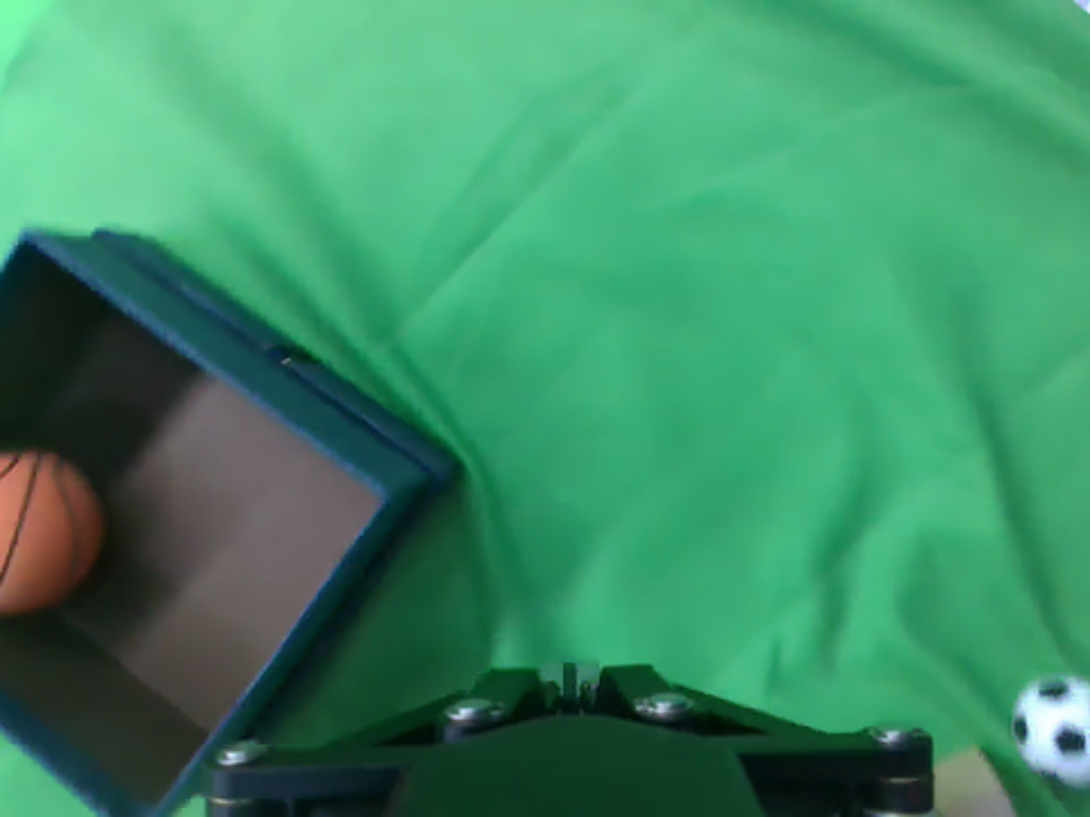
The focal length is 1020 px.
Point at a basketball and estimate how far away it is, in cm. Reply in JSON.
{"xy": [5, 529], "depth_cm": 37.0}
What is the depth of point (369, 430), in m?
0.381
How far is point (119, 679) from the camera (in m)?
0.414
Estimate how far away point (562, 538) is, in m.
0.400
